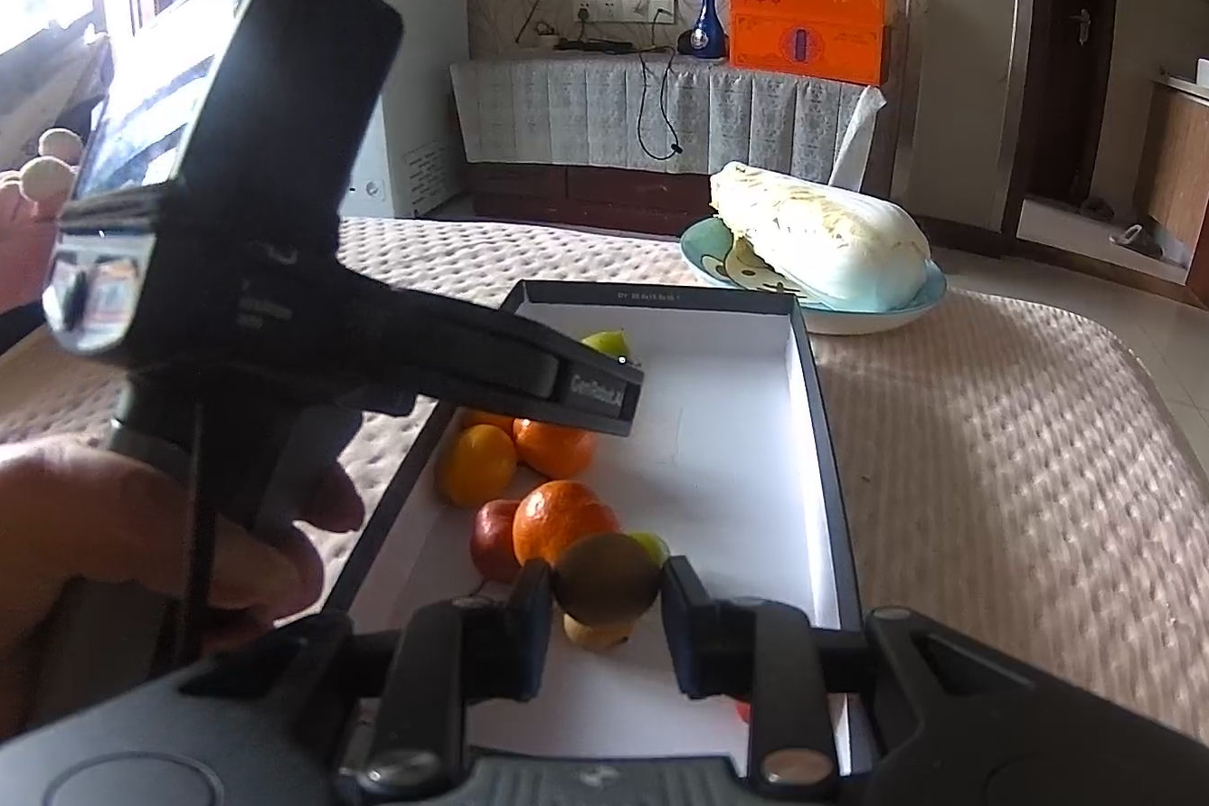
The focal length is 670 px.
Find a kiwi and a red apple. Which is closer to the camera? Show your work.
Kiwi: pixel (603, 578), depth ≈ 12.8 cm
Red apple: pixel (493, 554), depth ≈ 25.0 cm
Comparison: 12.8 < 25.0
Closer to the camera: kiwi
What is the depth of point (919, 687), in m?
0.07
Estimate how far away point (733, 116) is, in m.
1.62
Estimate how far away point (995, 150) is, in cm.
173.3
